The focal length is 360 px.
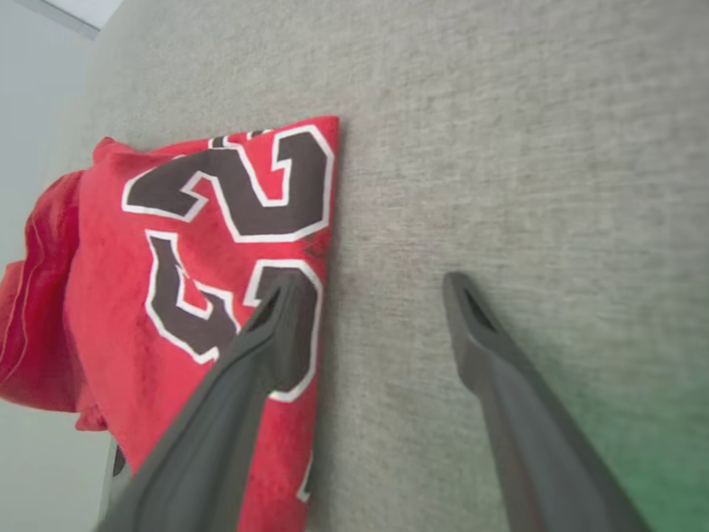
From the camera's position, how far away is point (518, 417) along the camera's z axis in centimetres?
6.5

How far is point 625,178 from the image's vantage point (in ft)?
0.243

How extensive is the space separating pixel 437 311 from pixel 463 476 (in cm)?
4.4

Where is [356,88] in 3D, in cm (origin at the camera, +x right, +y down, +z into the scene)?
(0.1, -6.1, 12.3)

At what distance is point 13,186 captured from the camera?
0.719m

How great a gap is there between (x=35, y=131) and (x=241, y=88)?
0.873m

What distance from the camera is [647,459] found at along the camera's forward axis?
70mm

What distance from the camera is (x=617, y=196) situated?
0.075 m

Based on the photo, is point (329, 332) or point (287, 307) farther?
point (329, 332)

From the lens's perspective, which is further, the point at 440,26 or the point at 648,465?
the point at 440,26

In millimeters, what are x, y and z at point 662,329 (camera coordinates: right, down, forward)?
(62, 13, 69)

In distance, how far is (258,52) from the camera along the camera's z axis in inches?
6.51

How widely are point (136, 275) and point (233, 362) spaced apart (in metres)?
0.101

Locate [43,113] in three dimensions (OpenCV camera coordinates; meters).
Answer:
(-0.665, -0.326, 0.763)

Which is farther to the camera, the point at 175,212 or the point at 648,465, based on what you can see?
the point at 175,212

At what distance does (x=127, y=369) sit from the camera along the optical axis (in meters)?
0.145

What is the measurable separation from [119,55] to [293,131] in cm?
31.1

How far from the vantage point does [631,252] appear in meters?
0.073

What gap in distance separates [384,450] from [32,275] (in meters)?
0.200

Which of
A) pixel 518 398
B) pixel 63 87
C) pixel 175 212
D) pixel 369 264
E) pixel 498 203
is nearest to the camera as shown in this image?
pixel 518 398

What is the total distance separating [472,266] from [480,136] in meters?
0.035

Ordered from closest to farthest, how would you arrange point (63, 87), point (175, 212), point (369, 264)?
1. point (369, 264)
2. point (175, 212)
3. point (63, 87)

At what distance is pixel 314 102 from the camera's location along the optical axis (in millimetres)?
136
